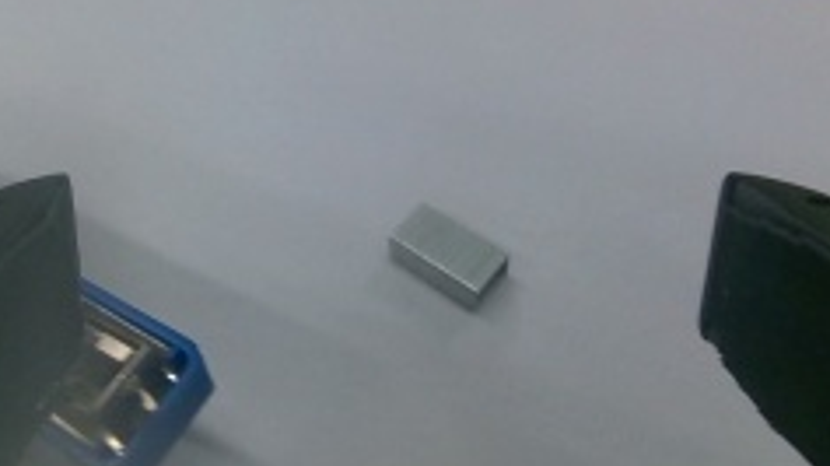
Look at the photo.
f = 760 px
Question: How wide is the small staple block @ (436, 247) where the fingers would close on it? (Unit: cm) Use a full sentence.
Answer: Width-wise, the small staple block @ (436, 247) comes in at 1.4 centimetres.

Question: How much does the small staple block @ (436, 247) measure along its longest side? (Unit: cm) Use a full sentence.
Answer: In real life, the small staple block @ (436, 247) is about 2.4 centimetres long.

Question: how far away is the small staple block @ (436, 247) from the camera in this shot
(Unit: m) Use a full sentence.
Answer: The distance between the lens and the small staple block @ (436, 247) is 0.169 metres.

